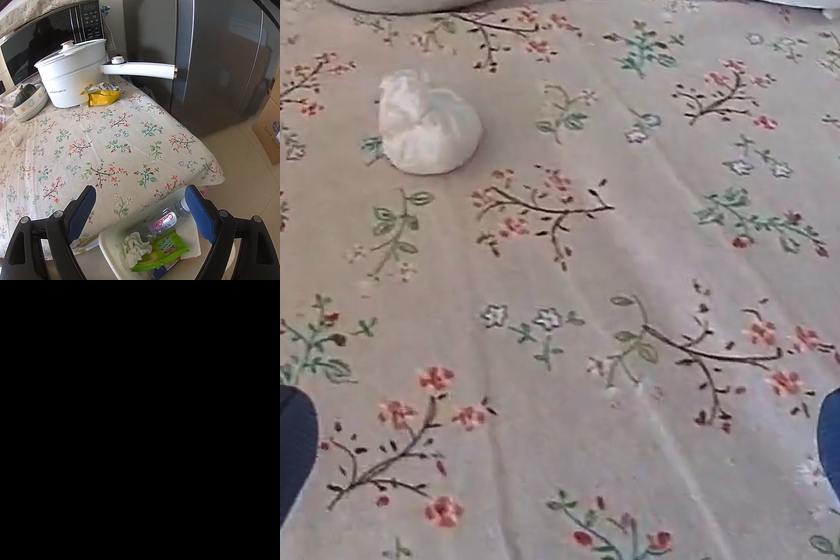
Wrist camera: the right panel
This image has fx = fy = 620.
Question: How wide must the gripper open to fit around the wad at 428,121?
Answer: It's about 4.4 cm across.

